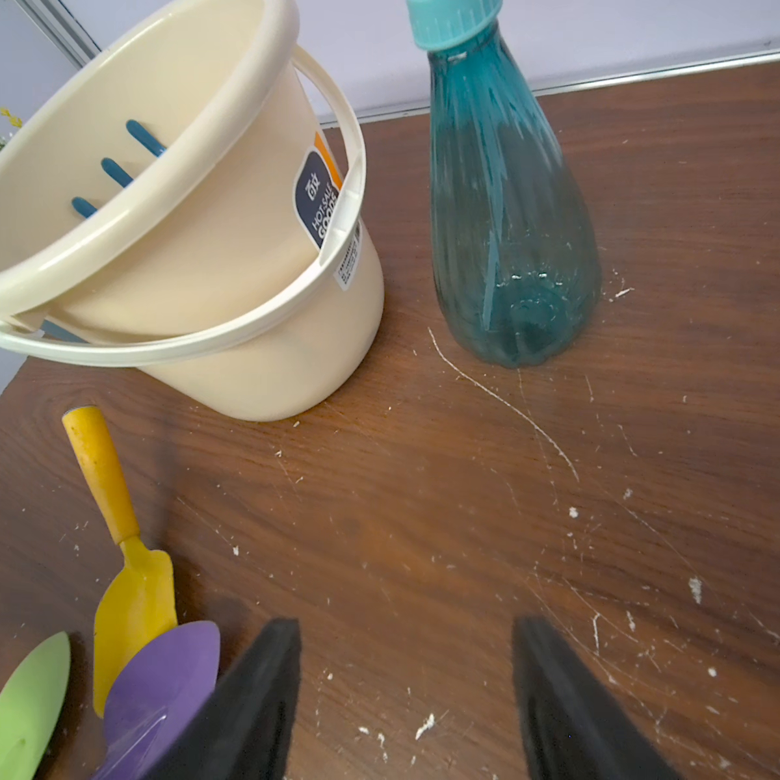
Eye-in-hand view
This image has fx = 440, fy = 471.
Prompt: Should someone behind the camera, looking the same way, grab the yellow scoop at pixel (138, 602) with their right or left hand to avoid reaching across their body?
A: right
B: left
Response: B: left

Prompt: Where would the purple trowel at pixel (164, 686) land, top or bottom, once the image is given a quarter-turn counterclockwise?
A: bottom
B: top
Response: A: bottom

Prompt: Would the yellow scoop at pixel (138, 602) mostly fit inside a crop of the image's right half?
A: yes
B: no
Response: B: no

